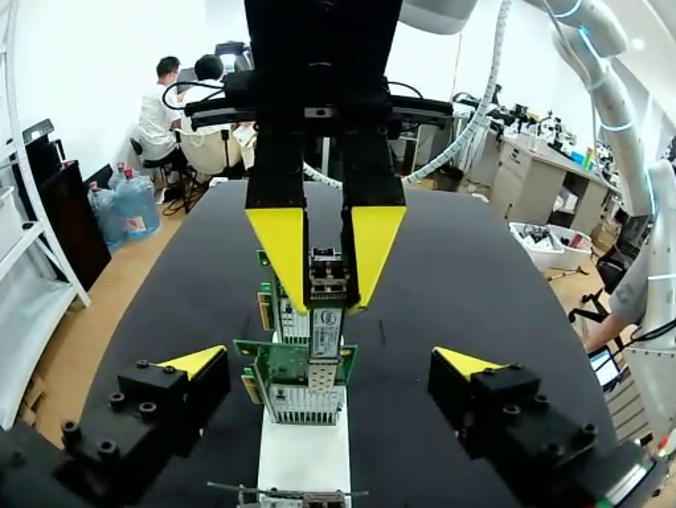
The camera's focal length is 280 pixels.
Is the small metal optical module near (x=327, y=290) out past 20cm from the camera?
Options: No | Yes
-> No
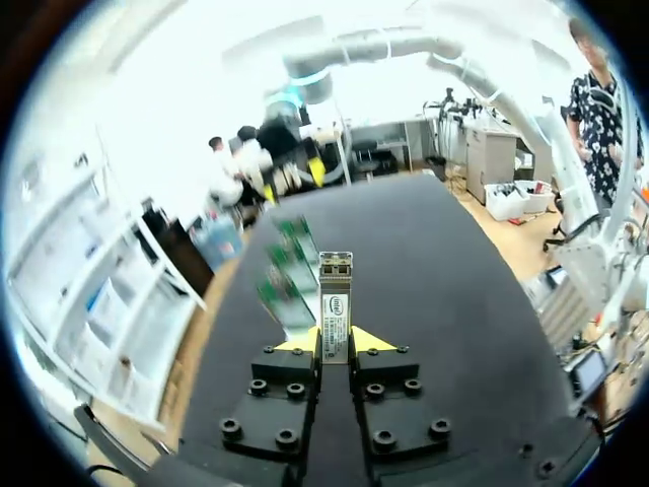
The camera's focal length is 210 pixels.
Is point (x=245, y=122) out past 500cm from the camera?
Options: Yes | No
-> No
